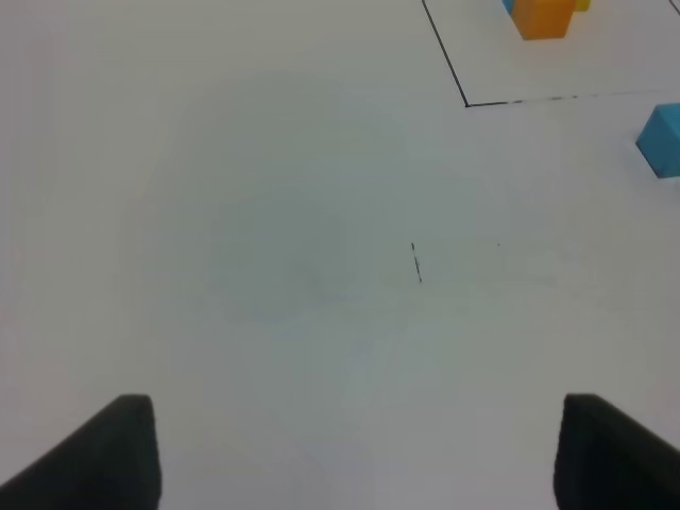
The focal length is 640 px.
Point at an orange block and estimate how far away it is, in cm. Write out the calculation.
Position in the image: (539, 18)
Edge pixels: (513, 20), (570, 20)
Size in pixels = 570 - 513 = 57 px
Actual size: about 5.0 cm
Distance = focal length * actual size / size in pixels = 640 * 5.0 / 57 = 56.1 cm
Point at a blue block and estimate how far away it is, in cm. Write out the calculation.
Position in the image: (660, 138)
Edge pixels: (658, 105), (658, 177)
Size in pixels = 177 - 105 = 72 px
Actual size: about 5.4 cm
Distance = focal length * actual size / size in pixels = 640 * 5.4 / 72 = 48.0 cm
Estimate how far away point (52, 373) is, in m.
0.381
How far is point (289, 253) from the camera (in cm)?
43.9
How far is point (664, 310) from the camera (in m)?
0.425
